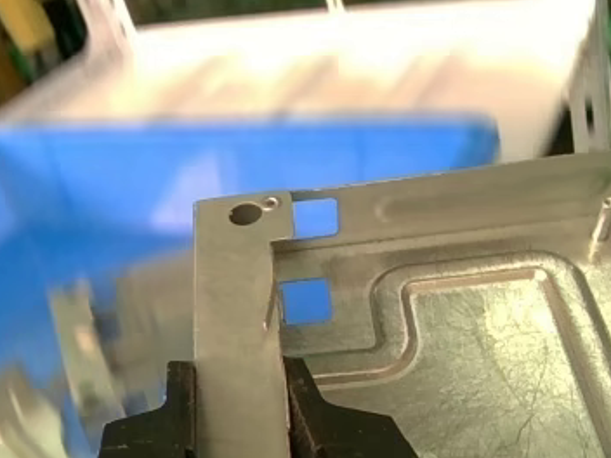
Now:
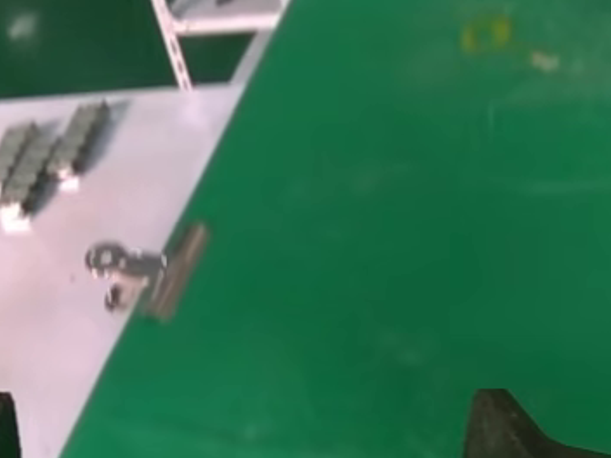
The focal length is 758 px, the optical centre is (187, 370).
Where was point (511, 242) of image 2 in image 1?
out of view
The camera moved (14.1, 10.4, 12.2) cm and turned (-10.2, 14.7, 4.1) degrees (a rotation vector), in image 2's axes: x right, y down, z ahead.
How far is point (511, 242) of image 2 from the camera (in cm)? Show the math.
Match in image 1: out of view, so can't triangulate
Depth: about 38.8 cm
